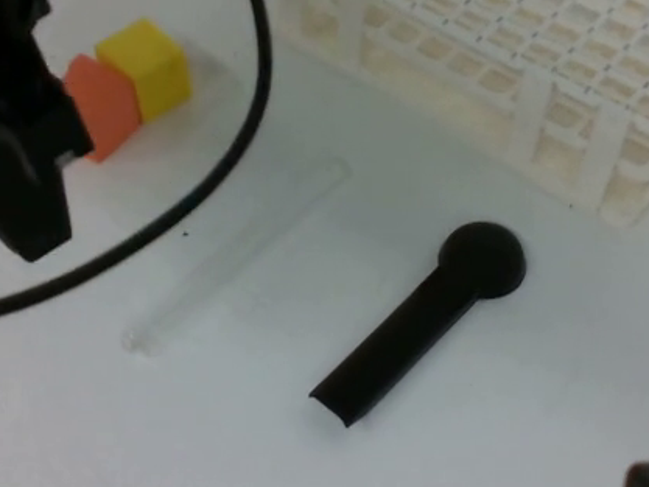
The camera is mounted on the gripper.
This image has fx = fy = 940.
> distance camera point (536, 274)
Roughly is fine.
Looks like 496 mm.
> Looking at this photo, what's the depth of point (25, 287)? Roughly is fine.
Roughly 489 mm from the viewpoint.
> Let me check the distance from point (382, 67) to point (458, 280). Roughly is fine.
They're about 157 mm apart.
> What's the camera depth reading for point (458, 280)? Roughly is fine.
Estimated at 481 mm.
> Which one is deeper in the image, point (126, 378) or point (382, 67)?
Point (382, 67) is farther.
> the depth at point (565, 61)? Roughly is fine.
I'd estimate 482 mm.
